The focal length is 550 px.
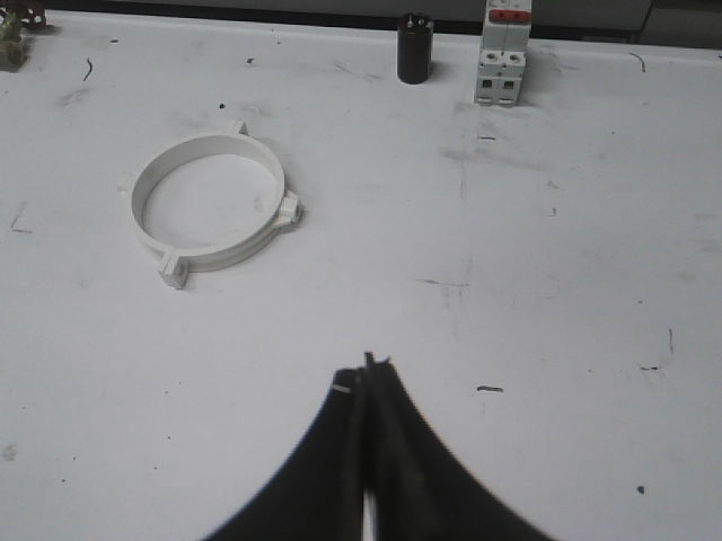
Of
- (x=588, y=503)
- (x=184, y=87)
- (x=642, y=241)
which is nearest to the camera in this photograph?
(x=588, y=503)

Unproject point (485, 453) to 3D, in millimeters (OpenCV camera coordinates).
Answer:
(73, 112, 319)

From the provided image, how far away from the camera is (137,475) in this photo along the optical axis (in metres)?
0.323

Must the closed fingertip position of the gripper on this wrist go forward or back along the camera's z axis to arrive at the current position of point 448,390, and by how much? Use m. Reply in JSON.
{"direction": "forward", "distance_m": 0.224}

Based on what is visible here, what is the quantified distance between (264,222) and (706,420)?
303mm

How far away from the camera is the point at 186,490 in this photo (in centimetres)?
31.7

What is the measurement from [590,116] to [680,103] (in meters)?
0.077

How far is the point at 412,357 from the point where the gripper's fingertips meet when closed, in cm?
24.2

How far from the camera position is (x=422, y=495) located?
0.226ft

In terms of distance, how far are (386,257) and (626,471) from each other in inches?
7.68

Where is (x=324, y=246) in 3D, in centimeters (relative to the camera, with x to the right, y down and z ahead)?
(-2.4, -0.8, 40.6)

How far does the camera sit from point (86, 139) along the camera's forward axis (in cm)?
48.3

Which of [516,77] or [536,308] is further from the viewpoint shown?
[516,77]

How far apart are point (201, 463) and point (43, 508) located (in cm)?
9.0

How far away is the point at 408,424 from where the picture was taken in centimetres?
8.7

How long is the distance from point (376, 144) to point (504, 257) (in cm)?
14.6

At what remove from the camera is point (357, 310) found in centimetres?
37.5

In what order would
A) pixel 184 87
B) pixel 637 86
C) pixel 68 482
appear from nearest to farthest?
pixel 68 482
pixel 637 86
pixel 184 87

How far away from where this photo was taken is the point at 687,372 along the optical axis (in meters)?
0.338

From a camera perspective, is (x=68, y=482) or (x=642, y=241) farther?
(x=642, y=241)

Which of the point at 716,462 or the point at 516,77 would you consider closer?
the point at 716,462

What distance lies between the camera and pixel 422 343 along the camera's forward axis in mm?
359

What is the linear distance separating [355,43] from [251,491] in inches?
16.07

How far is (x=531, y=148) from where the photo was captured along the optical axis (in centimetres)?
44.8

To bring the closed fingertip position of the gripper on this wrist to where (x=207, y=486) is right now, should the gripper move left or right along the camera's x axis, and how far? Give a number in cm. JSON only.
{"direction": "left", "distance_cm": 8.8}

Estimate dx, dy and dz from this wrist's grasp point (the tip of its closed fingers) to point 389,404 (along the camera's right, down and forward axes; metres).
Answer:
(0.002, -0.007, -0.022)

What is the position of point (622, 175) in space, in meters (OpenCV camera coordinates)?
(0.202, -0.063, 0.427)
